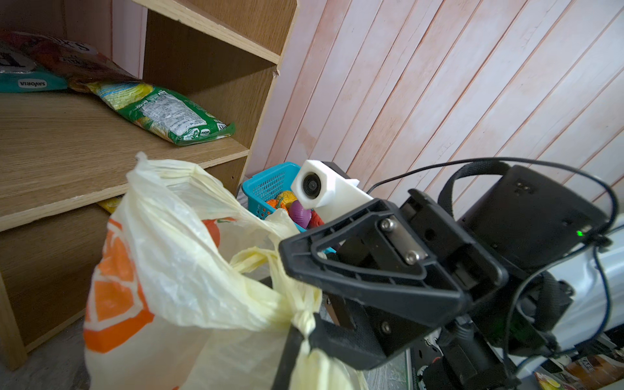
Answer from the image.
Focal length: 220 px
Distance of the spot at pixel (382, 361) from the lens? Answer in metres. 0.117m
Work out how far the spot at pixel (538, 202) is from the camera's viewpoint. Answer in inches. 5.4in
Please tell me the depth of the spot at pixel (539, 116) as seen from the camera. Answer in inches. 18.7in
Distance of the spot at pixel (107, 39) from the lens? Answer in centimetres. 40.2cm
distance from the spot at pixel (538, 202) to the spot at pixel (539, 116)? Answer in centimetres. 52.6cm
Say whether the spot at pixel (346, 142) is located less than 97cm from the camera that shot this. Yes
